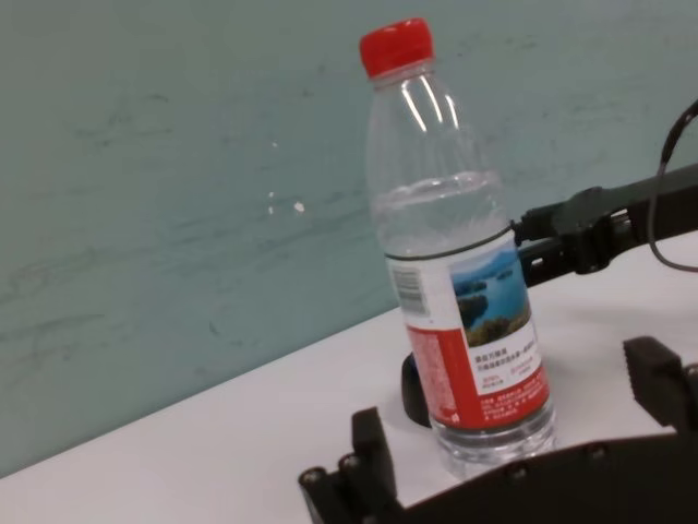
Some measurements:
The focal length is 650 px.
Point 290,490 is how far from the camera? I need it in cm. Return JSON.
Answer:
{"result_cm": 37.8}
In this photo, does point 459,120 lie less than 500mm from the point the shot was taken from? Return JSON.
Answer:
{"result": true}
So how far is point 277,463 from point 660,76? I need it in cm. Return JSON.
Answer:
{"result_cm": 63.1}
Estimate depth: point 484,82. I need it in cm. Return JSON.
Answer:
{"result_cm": 65.3}
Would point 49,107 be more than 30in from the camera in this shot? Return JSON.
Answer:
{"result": false}
